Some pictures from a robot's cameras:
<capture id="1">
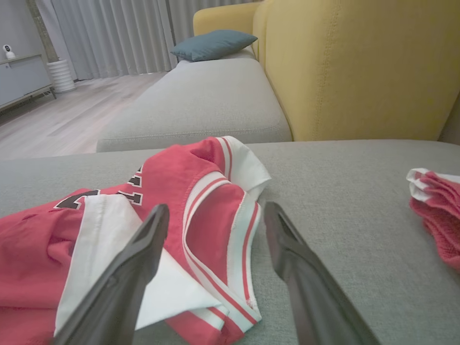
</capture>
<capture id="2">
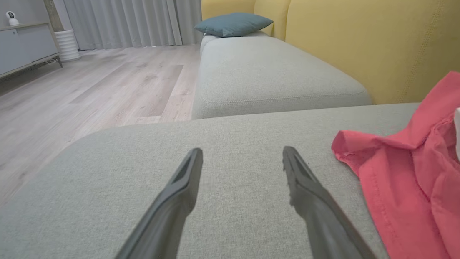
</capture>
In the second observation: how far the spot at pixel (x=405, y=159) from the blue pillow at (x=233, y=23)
approximately 155.4 centimeters
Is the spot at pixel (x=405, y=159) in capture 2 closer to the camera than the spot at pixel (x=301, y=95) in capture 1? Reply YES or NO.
YES
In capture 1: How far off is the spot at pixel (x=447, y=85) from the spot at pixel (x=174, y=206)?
approximately 58.6 centimeters
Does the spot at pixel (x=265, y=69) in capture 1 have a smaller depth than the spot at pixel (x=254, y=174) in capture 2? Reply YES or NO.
NO
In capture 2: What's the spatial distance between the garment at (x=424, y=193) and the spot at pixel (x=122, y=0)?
approximately 397.1 centimeters
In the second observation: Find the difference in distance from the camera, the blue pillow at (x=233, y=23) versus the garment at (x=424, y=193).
approximately 133.8 centimeters
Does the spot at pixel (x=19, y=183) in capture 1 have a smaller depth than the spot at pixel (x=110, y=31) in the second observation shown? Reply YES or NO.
YES
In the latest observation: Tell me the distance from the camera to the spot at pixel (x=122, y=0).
approximately 311.3 centimeters
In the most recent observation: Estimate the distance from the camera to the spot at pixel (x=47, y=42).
approximately 225.4 centimeters
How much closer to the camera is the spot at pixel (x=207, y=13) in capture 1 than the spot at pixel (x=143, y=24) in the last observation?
76.6 centimeters
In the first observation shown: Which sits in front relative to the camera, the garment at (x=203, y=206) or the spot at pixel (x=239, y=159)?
the garment at (x=203, y=206)
